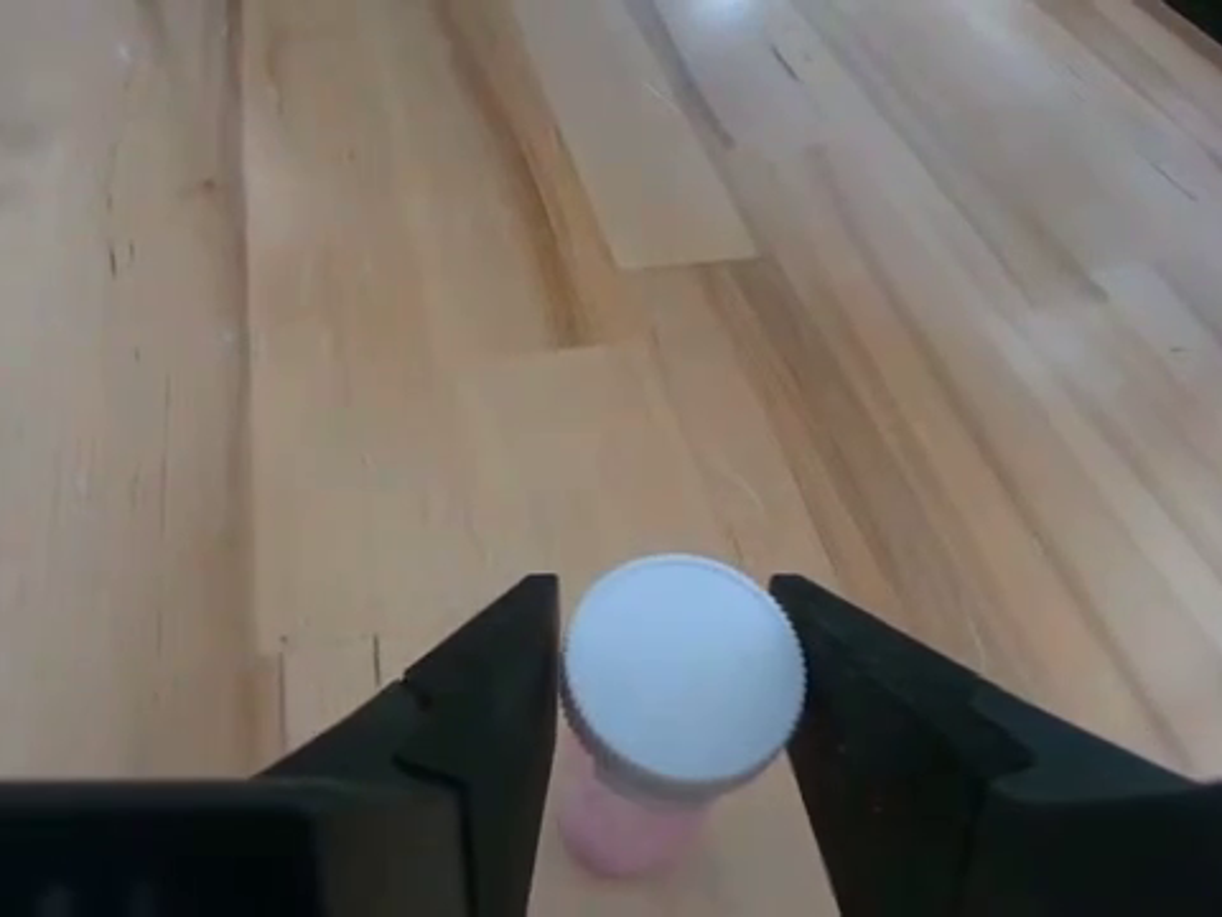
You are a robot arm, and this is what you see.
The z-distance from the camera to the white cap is 3.4 inches.
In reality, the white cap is 1.0 inches wide.
